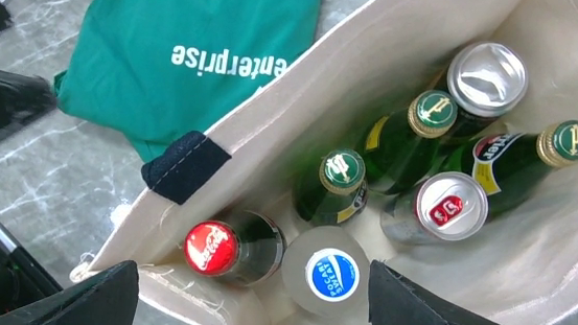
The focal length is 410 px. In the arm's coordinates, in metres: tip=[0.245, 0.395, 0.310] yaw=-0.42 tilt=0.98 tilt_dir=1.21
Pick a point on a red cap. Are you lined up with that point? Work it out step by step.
Red cap: pixel (211, 244)
Going straight down, the gripper lands at: (279, 265)
Error right in the image ≈ -0.027 m
Error up in the image ≈ 0.011 m
Image right, in the arm's axes = (cos(yaw), sin(yaw)) = (cos(-0.42), sin(-0.42)) = (0.913, -0.408)
Image up, in the arm's axes = (-sin(yaw), cos(yaw)) = (0.408, 0.913)
Move = error right × image right + error up × image up = -0.027 × (0.913, -0.408) + 0.011 × (0.408, 0.913) = (-0.020, 0.021) m
New position = tip + move = (0.245, 0.395) + (-0.020, 0.021) = (0.225, 0.416) m
Distance to move = √((-0.020)² + 0.021²) = 0.029 m
Lined up (within 0.02 m)? 0.029 ≥ 0.02, so no
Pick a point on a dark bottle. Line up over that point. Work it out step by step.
Dark bottle: pixel (237, 248)
Going straight down, the gripper lands at: (279, 265)
Error right in the image ≈ -0.014 m
Error up in the image ≈ 0.010 m
Image right, in the arm's axes = (cos(yaw), sin(yaw)) = (cos(-0.42), sin(-0.42)) = (0.913, -0.408)
Image up, in the arm's axes = (-sin(yaw), cos(yaw)) = (0.408, 0.913)
Move = error right × image right + error up × image up = -0.014 × (0.913, -0.408) + 0.010 × (0.408, 0.913) = (-0.009, 0.015) m
New position = tip + move = (0.245, 0.395) + (-0.009, 0.015) = (0.236, 0.410) m
Distance to move = √((-0.009)² + 0.015²) = 0.017 m
Lined up to begin with (within 0.02 m)? 0.017 < 0.02, so yes
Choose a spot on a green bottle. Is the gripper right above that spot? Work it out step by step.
Green bottle: pixel (509, 164)
Going straight down, the gripper lands at: (279, 265)
Error right in the image ≈ 0.169 m
Error up in the image ≈ 0.073 m
Image right, in the arm's axes = (cos(yaw), sin(yaw)) = (cos(-0.42), sin(-0.42)) = (0.913, -0.408)
Image up, in the arm's axes = (-sin(yaw), cos(yaw)) = (0.408, 0.913)
Move = error right × image right + error up × image up = 0.169 × (0.913, -0.408) + 0.073 × (0.408, 0.913) = (0.184, -0.002) m
New position = tip + move = (0.245, 0.395) + (0.184, -0.002) = (0.429, 0.393) m
Distance to move = √(0.184² + (-0.002)²) = 0.184 m
Lined up (within 0.02 m)? 0.184 ≥ 0.02, so no
